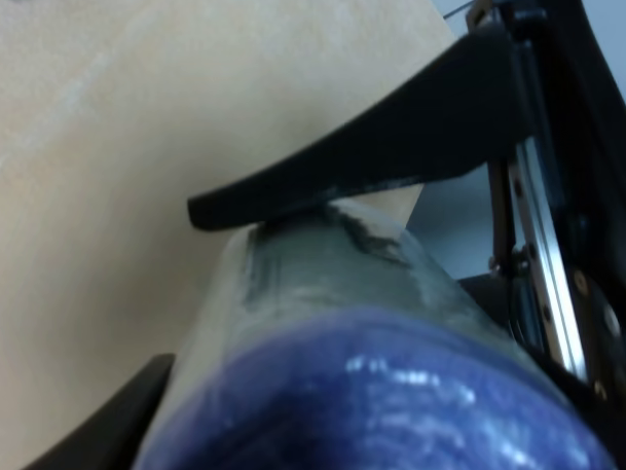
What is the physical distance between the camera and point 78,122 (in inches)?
11.32

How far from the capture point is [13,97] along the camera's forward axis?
0.892ft

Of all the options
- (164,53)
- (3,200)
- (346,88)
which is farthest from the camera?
(346,88)

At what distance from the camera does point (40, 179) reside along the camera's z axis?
0.275 meters

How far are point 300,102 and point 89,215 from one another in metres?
0.141

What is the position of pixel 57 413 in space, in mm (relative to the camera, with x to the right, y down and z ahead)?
(-111, 78, 273)

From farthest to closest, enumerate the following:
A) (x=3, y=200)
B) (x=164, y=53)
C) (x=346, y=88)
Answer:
(x=346, y=88), (x=164, y=53), (x=3, y=200)

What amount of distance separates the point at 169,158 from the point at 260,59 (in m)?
0.085

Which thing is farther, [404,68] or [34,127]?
[404,68]

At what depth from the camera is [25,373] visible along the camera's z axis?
268mm

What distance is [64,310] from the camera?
0.909ft

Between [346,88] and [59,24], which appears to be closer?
[59,24]

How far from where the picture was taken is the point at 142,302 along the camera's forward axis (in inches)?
11.70

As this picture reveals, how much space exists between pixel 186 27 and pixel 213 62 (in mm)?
21

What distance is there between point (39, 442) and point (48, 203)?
0.337ft

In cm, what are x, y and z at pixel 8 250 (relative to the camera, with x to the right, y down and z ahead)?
(-12.8, 0.7, 26.6)

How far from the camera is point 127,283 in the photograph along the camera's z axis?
29.4 centimetres

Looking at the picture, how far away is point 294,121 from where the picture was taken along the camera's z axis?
0.362 meters

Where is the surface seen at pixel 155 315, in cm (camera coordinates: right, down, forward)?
(-7.6, 3.9, 30.1)

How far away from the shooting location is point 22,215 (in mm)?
269

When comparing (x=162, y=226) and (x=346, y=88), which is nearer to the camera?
(x=162, y=226)

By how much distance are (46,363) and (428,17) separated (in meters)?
0.337

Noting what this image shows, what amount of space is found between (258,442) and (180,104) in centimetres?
26.6
